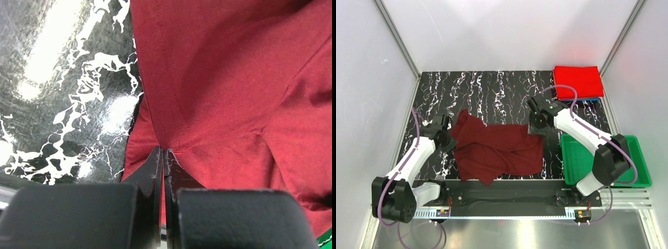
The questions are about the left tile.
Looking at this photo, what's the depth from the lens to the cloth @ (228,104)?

20.6 cm

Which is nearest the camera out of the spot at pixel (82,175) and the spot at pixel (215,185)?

the spot at pixel (82,175)

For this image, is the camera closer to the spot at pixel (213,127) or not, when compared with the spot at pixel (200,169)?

yes

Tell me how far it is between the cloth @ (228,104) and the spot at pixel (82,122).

14.4 cm

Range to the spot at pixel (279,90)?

21.1 cm

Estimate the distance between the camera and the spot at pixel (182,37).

17.1 cm

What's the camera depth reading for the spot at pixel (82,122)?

18.9 cm

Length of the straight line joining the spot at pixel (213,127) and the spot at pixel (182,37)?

9.7 cm

